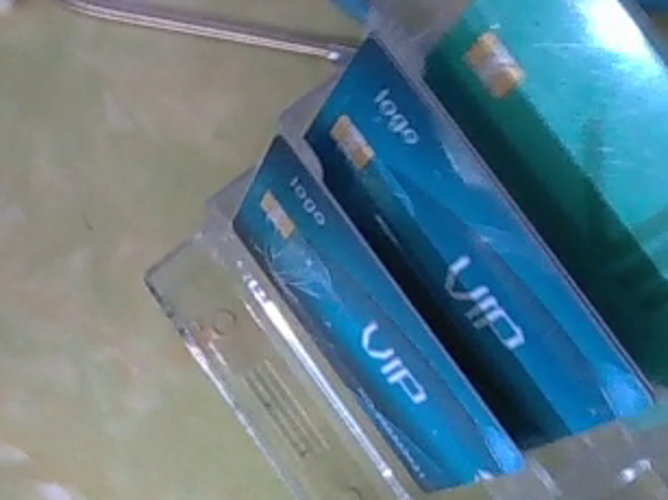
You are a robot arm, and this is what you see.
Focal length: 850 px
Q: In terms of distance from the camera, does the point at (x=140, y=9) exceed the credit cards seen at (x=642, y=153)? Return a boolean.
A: true
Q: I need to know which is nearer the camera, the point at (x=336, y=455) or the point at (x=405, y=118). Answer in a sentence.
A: Depth-wise, of the point at (x=336, y=455) and the point at (x=405, y=118), the nearer is the point at (x=405, y=118).
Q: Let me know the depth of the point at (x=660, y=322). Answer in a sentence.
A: In this image, the depth of the point at (x=660, y=322) is roughly 155 mm.
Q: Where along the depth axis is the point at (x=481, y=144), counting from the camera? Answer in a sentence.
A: The distance between the lens and the point at (x=481, y=144) is 168 mm.
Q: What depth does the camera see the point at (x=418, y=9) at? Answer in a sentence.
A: The point at (x=418, y=9) has a depth from the camera of 160 mm.
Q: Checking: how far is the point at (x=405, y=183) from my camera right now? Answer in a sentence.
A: Relative to the camera, the point at (x=405, y=183) sits at a depth of 171 mm.
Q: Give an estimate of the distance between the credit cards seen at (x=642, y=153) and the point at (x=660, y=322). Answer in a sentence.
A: Measured point to point, the credit cards seen at (x=642, y=153) and the point at (x=660, y=322) are 33 mm apart.
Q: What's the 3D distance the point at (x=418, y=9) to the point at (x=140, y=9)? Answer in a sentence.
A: The 3D distance between the point at (x=418, y=9) and the point at (x=140, y=9) comes to 127 mm.
